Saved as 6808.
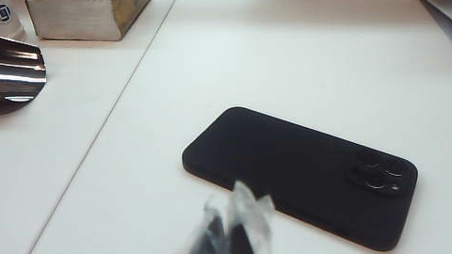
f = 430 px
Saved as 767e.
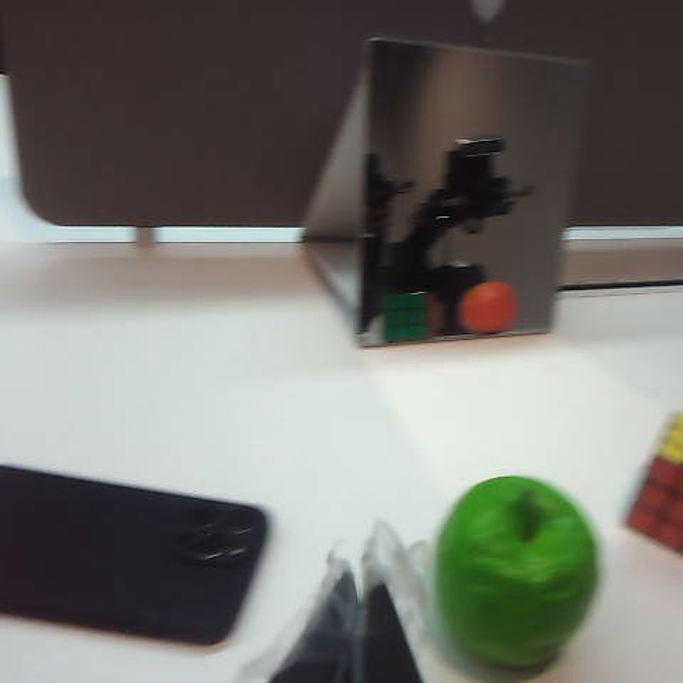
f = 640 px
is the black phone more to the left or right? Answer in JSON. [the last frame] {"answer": "left"}
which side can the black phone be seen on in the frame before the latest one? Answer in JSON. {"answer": "right"}
